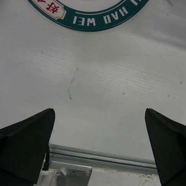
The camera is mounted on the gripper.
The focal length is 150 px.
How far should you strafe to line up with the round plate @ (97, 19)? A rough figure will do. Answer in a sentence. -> I'd say 6mm left.
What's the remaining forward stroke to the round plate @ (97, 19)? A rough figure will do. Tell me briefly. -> 133mm along the approach axis.
